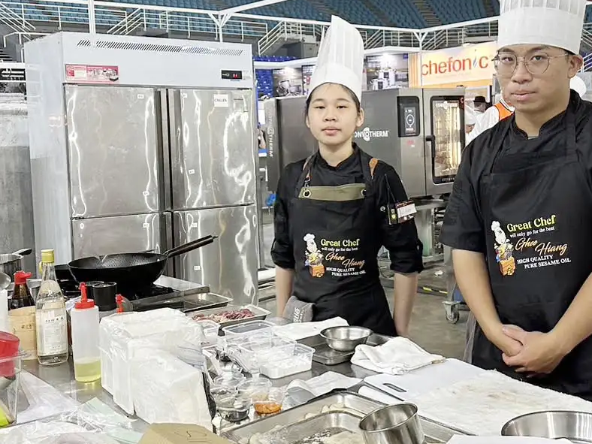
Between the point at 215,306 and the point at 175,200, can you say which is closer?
the point at 215,306

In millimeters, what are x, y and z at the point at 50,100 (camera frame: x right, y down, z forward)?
(-1516, -757, 4757)

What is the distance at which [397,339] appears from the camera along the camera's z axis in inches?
79.6

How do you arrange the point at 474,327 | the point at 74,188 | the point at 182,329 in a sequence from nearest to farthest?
the point at 182,329, the point at 474,327, the point at 74,188

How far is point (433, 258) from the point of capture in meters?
8.02

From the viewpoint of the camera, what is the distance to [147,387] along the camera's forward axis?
1593 mm

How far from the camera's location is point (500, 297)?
218cm

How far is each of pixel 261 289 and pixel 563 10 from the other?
15.2 ft

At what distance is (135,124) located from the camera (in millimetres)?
4915

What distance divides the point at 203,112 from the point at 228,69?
39 cm

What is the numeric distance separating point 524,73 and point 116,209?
132 inches

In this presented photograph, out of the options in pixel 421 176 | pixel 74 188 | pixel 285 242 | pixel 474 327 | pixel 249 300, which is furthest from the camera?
pixel 421 176

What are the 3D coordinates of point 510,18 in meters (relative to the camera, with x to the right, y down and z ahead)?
(0.64, -0.61, 2.20)

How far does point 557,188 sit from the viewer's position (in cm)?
202

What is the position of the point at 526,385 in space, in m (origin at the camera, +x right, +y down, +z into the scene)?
(0.54, 0.38, 1.73)

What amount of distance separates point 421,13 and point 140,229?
66.5 feet

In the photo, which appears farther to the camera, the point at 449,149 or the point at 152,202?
the point at 449,149

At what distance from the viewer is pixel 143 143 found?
4960 mm

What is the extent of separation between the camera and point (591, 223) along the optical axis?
2.00 meters

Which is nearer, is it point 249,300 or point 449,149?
point 249,300

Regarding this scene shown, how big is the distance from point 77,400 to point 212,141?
365cm

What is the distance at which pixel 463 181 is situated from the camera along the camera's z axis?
88.6 inches

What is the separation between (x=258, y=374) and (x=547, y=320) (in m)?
0.83
